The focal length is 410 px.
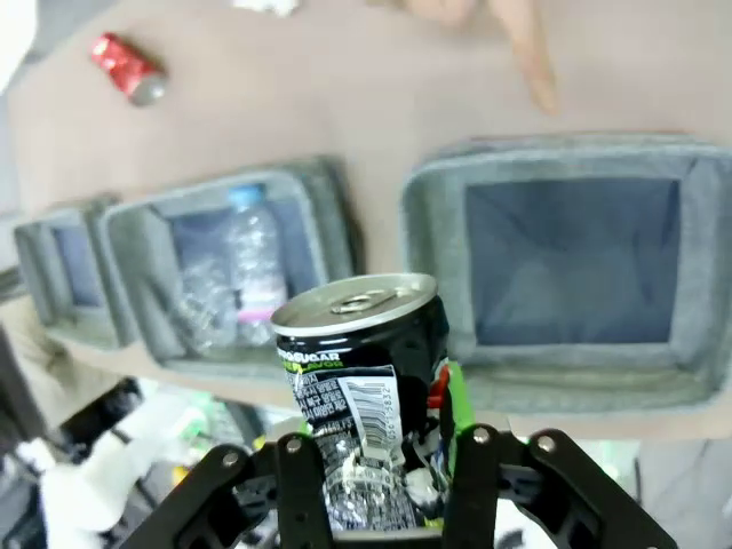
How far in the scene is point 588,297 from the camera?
0.35m

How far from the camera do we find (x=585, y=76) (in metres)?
0.29

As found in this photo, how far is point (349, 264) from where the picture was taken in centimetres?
40.2

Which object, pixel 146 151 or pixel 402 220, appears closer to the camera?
pixel 402 220

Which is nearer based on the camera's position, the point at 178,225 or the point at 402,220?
the point at 402,220

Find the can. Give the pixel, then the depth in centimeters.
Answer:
(366,356), 10.8 centimeters

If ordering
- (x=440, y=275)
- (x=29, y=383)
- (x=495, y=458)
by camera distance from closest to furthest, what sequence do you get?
(x=495, y=458)
(x=440, y=275)
(x=29, y=383)

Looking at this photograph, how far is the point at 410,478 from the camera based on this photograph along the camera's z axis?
112mm

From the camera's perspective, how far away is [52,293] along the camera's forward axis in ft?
2.15

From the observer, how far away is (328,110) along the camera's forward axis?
15.06 inches

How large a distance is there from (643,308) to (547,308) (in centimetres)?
9.8

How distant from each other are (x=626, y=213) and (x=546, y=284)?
0.10 meters

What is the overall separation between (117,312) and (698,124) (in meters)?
0.72

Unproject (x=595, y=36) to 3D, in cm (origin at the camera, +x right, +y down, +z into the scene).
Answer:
(19.7, -21.2, 27.2)

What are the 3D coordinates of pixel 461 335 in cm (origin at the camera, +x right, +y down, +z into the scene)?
(9.8, 5.0, 40.8)

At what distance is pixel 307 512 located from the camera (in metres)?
0.09

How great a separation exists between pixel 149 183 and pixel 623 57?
0.56 meters

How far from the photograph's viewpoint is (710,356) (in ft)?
0.94
